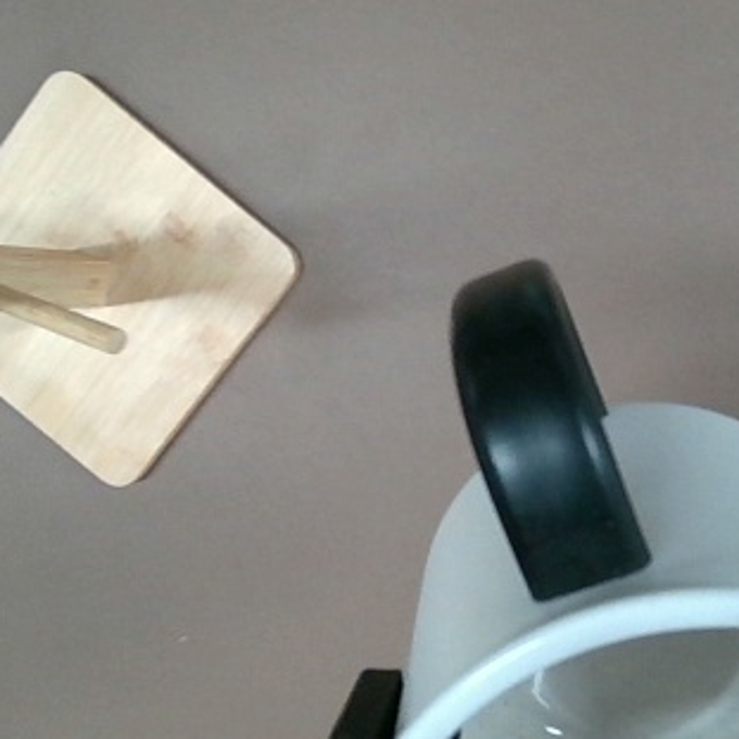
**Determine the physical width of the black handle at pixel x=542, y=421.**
1.7 cm

